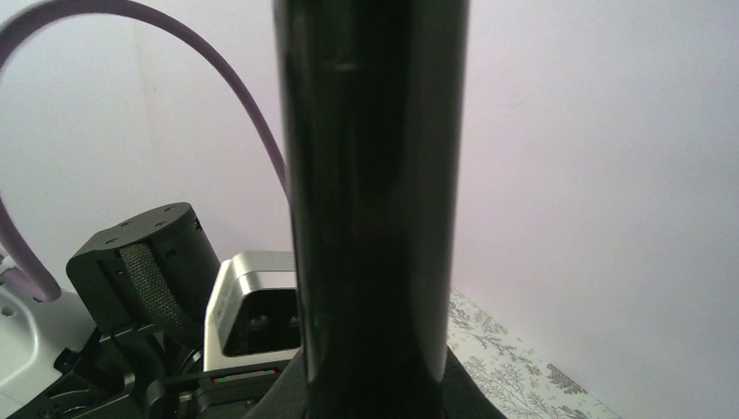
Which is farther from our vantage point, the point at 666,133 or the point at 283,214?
the point at 283,214

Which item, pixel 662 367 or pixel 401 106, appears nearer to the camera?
pixel 401 106

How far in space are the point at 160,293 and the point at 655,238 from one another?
1.461ft

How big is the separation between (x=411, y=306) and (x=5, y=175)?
615 mm

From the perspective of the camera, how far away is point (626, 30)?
0.378 meters

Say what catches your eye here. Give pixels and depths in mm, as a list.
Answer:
- pole (375,192): 51 mm

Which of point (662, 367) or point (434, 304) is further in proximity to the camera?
point (662, 367)

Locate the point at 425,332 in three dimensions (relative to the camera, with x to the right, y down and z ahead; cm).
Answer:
(0.9, 2.0, 6.2)

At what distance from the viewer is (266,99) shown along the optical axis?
562 mm

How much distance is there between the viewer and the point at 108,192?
512 millimetres

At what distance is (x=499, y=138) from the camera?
557mm

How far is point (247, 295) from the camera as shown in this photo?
0.154 m

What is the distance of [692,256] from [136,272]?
0.460 m

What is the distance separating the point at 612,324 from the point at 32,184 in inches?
29.07

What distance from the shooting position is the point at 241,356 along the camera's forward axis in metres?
0.167

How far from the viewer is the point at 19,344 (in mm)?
194

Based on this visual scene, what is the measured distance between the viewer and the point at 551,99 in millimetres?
468

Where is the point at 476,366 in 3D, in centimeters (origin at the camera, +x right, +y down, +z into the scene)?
(14.8, 21.6, 52.6)
